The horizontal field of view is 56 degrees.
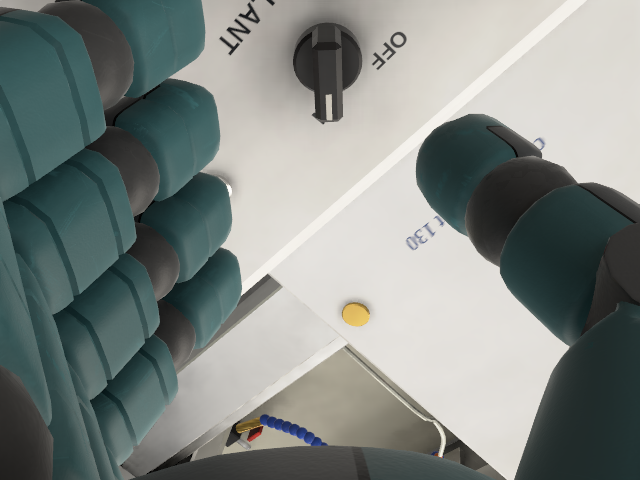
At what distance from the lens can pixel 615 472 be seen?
3.18 inches

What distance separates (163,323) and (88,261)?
0.05m

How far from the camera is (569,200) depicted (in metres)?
0.13

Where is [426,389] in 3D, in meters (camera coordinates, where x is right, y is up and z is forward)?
(0.088, -0.124, 0.504)

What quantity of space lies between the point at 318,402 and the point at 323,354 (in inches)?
20.31

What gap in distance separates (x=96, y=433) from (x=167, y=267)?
0.165 feet

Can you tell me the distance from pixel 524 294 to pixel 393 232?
0.30 meters

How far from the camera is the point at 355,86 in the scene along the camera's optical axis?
0.24 meters

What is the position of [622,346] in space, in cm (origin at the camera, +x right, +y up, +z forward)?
(4.9, -1.7, 9.9)

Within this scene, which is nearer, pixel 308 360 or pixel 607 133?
pixel 607 133

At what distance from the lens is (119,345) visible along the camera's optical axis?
143mm

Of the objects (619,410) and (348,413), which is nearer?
(619,410)

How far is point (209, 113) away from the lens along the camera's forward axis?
0.16 m

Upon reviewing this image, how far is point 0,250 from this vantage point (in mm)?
70

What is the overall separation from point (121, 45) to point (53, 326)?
5.7 centimetres

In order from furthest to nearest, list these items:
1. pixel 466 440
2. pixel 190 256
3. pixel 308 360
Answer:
pixel 308 360, pixel 466 440, pixel 190 256

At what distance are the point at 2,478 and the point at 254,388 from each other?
1.973 feet

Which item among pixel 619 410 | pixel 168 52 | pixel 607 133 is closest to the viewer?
pixel 619 410

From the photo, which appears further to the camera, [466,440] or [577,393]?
[466,440]

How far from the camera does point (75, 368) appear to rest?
0.13m

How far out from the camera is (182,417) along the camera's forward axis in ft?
2.21

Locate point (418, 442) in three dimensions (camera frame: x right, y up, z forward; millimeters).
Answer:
(183, -377, 1129)

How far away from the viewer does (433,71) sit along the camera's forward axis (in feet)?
0.78
